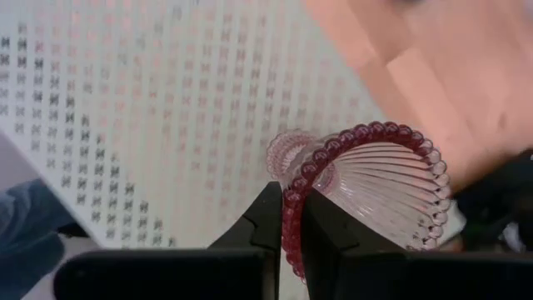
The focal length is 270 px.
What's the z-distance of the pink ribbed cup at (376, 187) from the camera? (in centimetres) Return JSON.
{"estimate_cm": 13.2}
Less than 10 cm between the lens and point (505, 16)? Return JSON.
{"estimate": false}
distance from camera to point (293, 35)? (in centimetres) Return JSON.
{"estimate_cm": 17.9}
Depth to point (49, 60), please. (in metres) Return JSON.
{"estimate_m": 0.182}
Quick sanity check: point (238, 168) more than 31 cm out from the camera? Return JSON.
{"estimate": false}
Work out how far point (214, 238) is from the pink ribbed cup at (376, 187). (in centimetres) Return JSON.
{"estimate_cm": 11.8}
